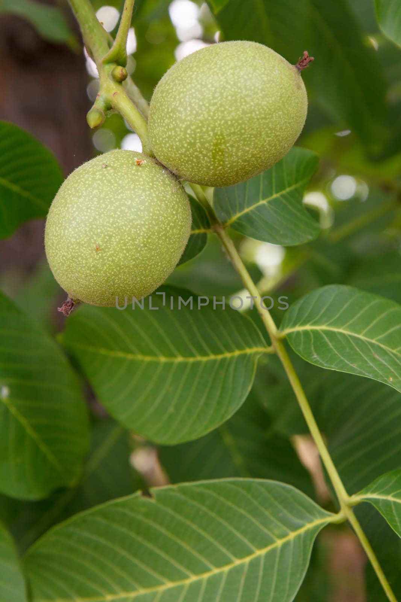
**Please estimate how far the green unripe walnut @ column 227, row 113 lies from the green leaf @ column 167, row 363. Use m.**
0.087

**Distance from camera to the green unripe walnut @ column 227, row 113: does it exceed 0.11 m? Return a boolean.**
true

**Estimate the distance from the camera to the green leaf @ column 167, row 363. Use m.**
0.271

**Work out how far the spot at column 283, row 219 is from the camera's viewpoint. Use m.**
0.280

**Any idea how far the spot at column 283, row 219 is from the spot at column 133, row 312 in m?**
0.059

**From where this photo was taken, how far away is the spot at column 249, row 205 in m?**
0.278

**what is distance of the spot at column 133, row 312 to the camera
Use m.**
0.278

